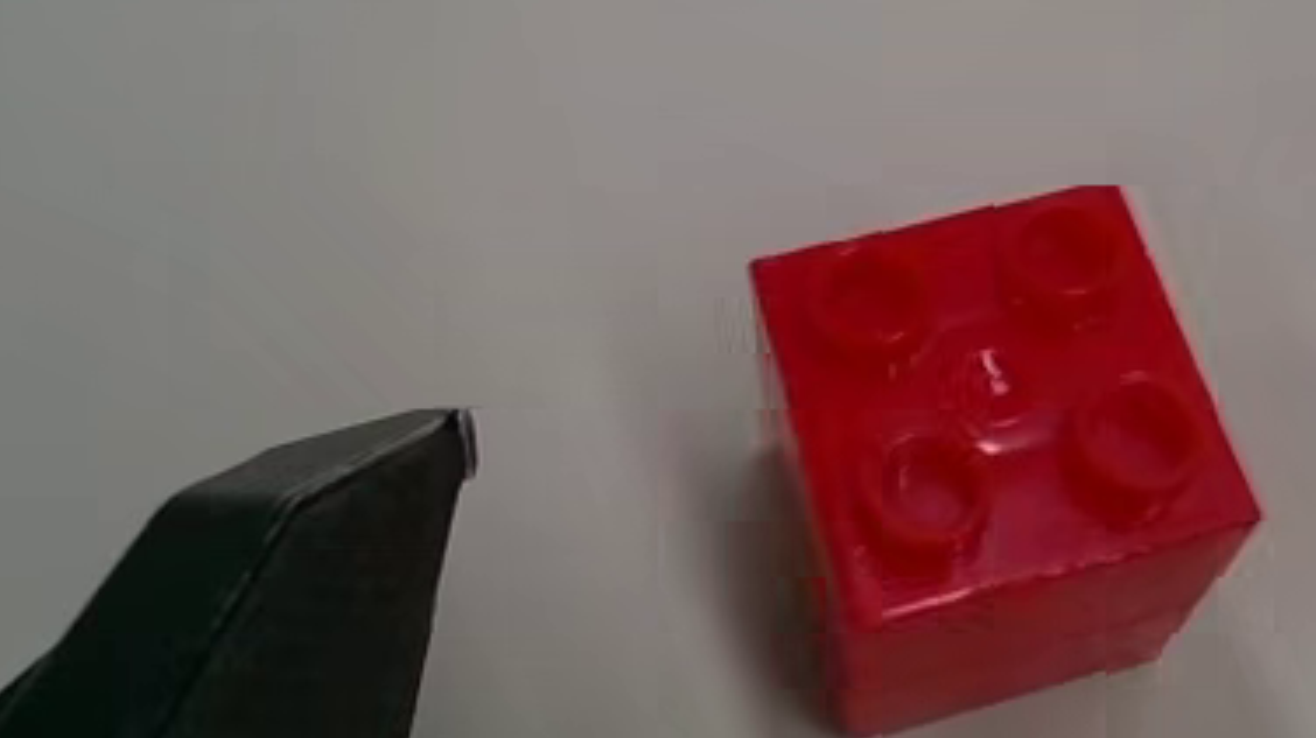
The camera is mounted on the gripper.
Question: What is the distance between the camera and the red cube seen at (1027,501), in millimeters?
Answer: about 100 mm

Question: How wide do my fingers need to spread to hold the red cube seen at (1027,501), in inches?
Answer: about 1.2 in

